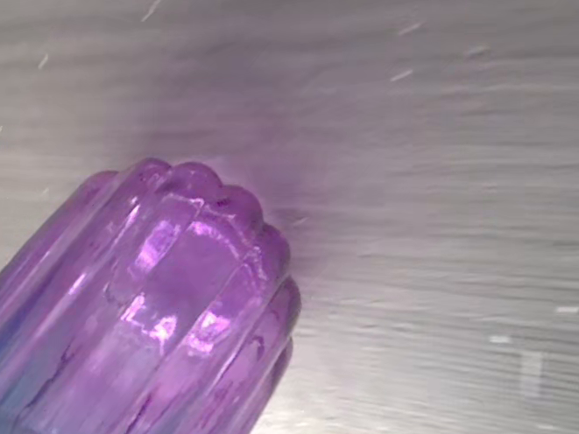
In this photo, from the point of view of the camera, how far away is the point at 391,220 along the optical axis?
0.26 meters

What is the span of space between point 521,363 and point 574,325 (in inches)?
0.78

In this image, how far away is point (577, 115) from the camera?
245 mm

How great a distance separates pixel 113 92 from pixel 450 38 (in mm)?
130

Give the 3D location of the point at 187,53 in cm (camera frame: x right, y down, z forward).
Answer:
(-4.4, -6.4, 26.3)

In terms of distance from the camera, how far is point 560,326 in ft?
0.83

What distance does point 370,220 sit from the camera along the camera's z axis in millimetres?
260

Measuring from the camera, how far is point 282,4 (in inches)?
10.01

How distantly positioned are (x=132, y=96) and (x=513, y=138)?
5.66 inches

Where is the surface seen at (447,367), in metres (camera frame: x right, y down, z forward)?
(0.058, 0.057, 0.264)

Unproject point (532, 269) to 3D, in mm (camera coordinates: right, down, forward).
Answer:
(79, 20, 253)

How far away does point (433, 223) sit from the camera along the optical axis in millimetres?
257

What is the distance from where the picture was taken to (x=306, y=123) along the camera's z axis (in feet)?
0.85

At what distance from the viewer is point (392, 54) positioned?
0.25m

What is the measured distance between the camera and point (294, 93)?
0.846ft

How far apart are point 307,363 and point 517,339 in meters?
0.07

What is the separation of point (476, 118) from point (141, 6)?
0.13m

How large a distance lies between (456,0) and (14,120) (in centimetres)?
18.8
